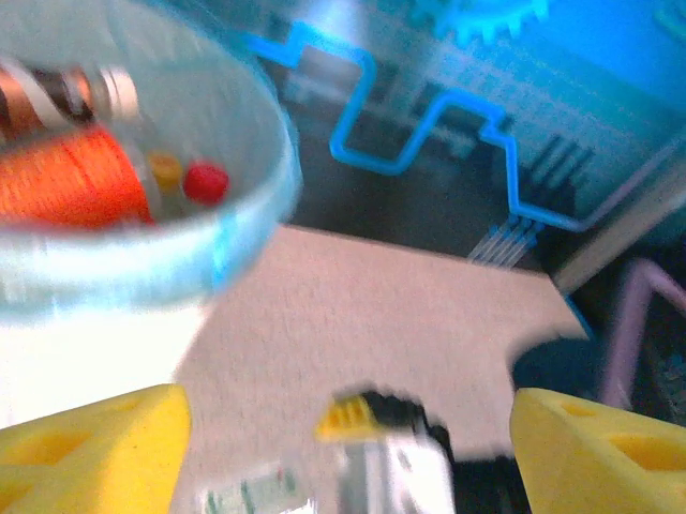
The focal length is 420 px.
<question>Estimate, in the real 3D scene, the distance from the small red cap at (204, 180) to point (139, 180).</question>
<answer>5.8 centimeters.</answer>
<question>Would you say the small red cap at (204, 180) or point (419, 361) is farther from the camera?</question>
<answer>Point (419, 361).</answer>
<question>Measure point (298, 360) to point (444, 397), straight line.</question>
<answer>21.5 centimeters.</answer>
